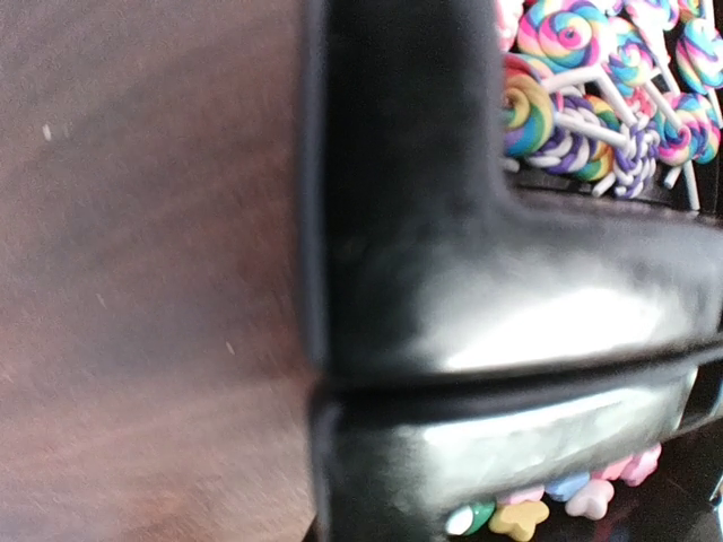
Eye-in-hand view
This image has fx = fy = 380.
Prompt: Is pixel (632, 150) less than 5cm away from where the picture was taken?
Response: No

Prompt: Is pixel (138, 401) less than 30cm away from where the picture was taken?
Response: Yes

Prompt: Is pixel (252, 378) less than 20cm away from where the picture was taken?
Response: Yes

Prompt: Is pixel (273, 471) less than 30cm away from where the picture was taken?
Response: Yes

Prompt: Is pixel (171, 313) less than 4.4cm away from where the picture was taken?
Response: No

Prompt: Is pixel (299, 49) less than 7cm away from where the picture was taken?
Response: No

